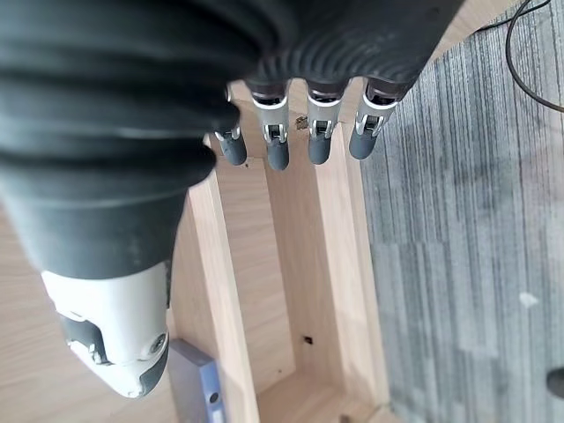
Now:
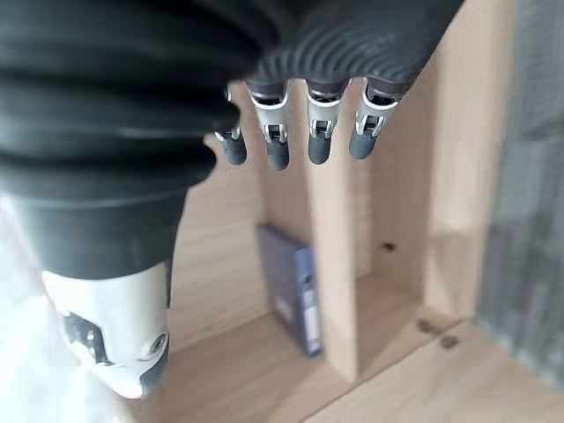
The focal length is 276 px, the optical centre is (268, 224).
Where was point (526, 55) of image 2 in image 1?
[367, 182]
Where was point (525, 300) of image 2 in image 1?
[423, 377]
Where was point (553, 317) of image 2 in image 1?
[448, 391]
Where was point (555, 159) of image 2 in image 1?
[406, 254]
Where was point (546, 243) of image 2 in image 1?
[421, 323]
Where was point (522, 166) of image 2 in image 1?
[386, 260]
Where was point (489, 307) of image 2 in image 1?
[399, 389]
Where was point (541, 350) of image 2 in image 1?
out of view
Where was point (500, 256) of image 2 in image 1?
[393, 337]
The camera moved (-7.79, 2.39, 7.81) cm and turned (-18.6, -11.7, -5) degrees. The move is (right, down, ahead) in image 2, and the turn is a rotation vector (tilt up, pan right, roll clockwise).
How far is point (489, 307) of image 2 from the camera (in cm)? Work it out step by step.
In image 1: (399, 389)
Lens distortion: small
Corrected for the turn = (399, 389) rotated by (18.6, 11.7, 5) degrees = (440, 308)
Shift in x = 440 − 489 = -49 px
Pixels from centre = 440 − 268 = 172 px
Depth = (focal length × move right − pixels from centre × move ahead) / shift = (276 × (-7.79) − 172 × 7.81) / (-49) = (-2150.04 − 1343.32) / (-49) = -3493.36 / (-49) = 71.3 cm
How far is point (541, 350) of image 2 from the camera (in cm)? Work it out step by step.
In image 1: out of view, so can't triangulate
Depth ≈ 62.8 cm
